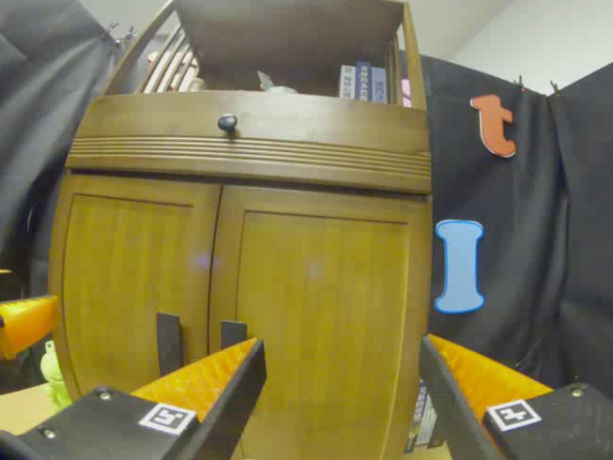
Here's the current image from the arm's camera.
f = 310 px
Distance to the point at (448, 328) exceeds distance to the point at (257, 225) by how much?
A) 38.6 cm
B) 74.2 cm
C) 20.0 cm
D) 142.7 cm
A
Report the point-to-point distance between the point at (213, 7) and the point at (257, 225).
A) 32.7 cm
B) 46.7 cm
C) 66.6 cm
C
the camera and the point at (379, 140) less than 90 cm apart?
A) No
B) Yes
B
